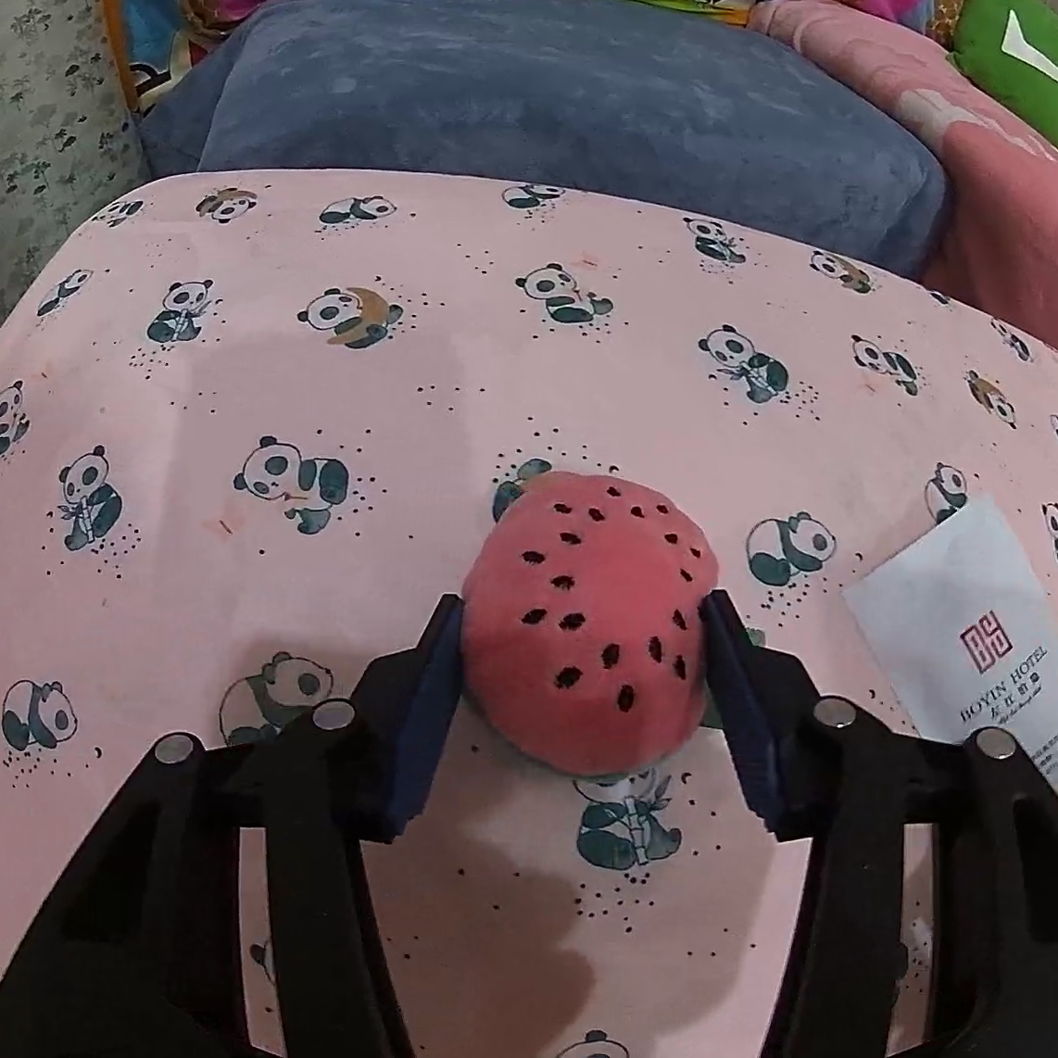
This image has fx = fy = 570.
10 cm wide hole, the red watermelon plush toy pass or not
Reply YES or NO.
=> YES.
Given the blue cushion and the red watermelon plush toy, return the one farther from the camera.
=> blue cushion
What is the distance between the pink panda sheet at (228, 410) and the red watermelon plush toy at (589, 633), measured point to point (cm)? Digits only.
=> 13.4
